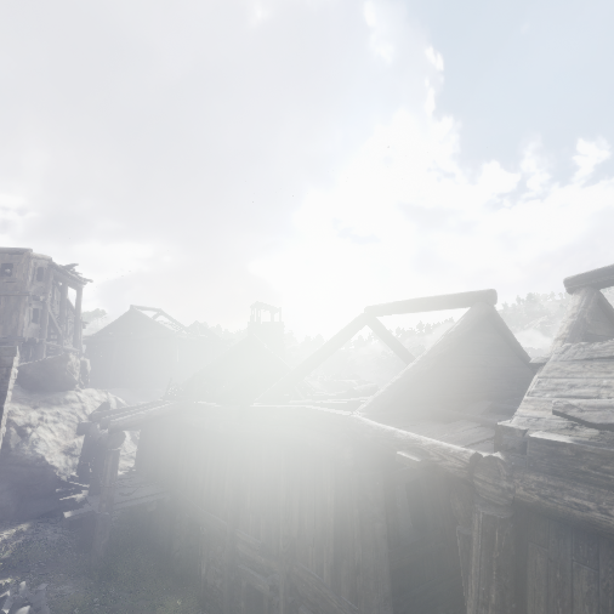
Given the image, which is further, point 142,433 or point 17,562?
point 142,433

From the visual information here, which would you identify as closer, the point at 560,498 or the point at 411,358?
the point at 560,498

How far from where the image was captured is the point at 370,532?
6392 mm

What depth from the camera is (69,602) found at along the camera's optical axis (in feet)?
34.6

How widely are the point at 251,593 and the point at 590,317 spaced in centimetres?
936

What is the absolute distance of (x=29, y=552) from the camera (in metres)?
13.2

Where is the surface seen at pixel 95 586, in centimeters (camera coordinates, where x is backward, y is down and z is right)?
(-1184, 792, -595)

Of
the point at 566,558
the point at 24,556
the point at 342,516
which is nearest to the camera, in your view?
the point at 566,558

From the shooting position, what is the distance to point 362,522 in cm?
646

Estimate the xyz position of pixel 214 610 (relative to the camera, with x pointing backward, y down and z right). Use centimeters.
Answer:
(-1034, 762, -228)

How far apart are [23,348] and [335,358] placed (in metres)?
56.9

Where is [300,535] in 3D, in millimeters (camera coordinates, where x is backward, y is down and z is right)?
(-7970, 4524, -97)

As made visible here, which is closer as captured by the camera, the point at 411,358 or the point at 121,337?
the point at 411,358

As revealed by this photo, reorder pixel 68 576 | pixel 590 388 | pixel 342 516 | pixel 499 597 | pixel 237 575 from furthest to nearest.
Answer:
pixel 68 576 > pixel 237 575 > pixel 342 516 > pixel 590 388 > pixel 499 597

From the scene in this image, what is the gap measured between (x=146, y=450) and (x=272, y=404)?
956cm

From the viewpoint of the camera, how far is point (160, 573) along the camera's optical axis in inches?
502

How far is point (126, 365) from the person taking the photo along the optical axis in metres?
40.3

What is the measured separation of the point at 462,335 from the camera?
29.9 ft

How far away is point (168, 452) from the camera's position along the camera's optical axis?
1511 cm

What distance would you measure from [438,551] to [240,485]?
16.4 feet

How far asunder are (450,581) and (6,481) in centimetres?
1805

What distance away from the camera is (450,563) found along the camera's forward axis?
24.4ft

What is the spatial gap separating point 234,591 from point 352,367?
66.4 m
